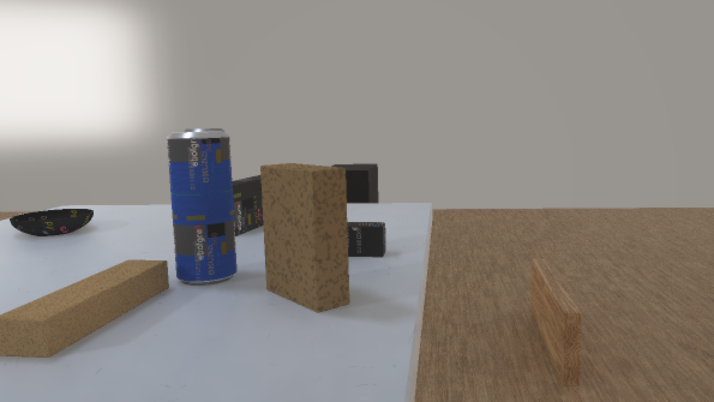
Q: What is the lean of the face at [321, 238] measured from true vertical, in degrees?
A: Around 0 deg
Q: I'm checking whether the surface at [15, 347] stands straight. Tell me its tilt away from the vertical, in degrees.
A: Around 0 deg
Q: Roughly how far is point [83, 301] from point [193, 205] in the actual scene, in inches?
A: Around 5.0 in
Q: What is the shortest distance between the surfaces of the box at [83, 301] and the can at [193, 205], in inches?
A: Around 0.4 in
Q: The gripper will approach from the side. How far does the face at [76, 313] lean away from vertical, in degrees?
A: Around 1 deg
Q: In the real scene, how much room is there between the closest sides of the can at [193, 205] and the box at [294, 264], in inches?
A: Around 1.9 in
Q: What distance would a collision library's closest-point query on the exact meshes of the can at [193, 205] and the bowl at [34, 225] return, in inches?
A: Around 11.6 in
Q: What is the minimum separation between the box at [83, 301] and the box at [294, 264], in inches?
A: Around 3.5 in
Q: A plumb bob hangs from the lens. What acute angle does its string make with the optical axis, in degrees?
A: Around 82 deg
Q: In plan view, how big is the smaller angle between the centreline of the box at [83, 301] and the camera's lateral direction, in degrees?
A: Around 79 deg
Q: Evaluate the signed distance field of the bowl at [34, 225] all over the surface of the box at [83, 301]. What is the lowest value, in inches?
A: Around 11.6 in
